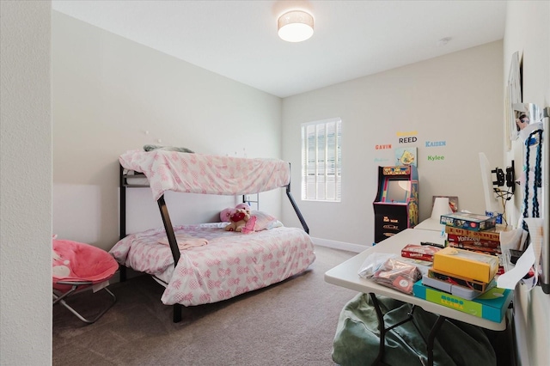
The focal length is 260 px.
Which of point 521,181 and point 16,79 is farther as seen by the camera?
point 521,181

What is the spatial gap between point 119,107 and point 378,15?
2.90 m

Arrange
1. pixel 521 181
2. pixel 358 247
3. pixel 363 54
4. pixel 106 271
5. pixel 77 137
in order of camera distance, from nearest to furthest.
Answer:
pixel 521 181 → pixel 106 271 → pixel 77 137 → pixel 363 54 → pixel 358 247

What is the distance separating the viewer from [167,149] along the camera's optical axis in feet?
9.11

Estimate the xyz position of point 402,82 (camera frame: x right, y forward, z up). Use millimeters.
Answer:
(1762, 3592, 1394)

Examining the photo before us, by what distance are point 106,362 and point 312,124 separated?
404cm

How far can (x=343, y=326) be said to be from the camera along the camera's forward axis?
5.09 feet

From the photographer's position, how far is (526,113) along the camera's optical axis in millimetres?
876

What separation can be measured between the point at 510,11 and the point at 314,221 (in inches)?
135

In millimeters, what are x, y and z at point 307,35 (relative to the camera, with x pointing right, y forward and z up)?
(306, 2471, 1400)

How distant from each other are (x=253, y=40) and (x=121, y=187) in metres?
2.22

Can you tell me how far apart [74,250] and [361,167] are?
144 inches

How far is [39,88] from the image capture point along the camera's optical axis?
695mm

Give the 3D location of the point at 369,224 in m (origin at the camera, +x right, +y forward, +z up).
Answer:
(1.42, 3.91, -0.63)

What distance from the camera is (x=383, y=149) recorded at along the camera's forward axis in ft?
12.4

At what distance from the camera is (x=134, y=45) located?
3043mm

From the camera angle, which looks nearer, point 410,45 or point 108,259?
point 108,259

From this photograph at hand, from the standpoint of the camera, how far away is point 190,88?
3.61m

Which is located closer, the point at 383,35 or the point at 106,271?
the point at 106,271

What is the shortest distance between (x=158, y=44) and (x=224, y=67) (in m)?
0.90

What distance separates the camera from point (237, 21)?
2.57 meters

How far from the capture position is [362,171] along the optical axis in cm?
398

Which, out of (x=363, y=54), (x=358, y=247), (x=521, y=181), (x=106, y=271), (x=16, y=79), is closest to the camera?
(x=16, y=79)
